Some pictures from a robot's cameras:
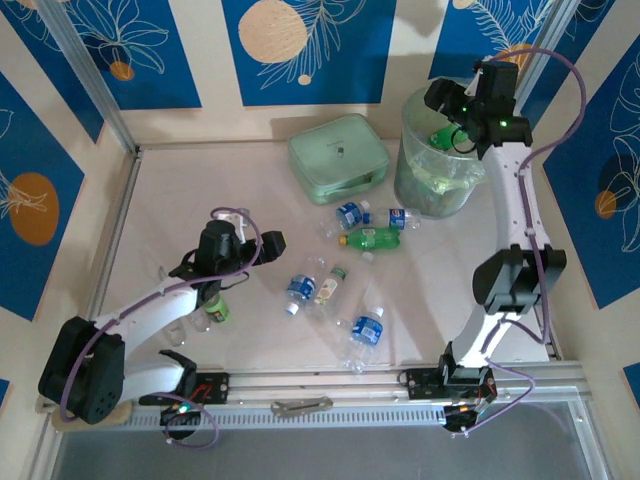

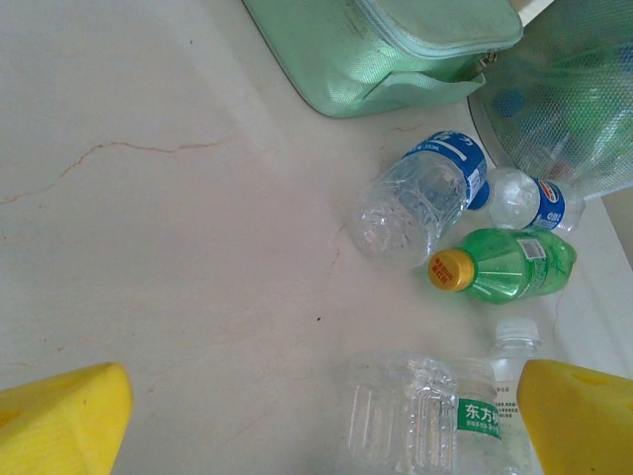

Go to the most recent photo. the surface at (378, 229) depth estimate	26.8 cm.
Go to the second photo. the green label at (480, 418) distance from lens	23.3 cm.
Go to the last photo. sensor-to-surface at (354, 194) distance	30.1 cm.
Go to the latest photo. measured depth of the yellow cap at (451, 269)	27.3 cm.
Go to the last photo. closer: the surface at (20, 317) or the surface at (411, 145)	The surface at (20, 317).
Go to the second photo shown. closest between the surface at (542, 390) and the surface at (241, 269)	The surface at (542, 390).
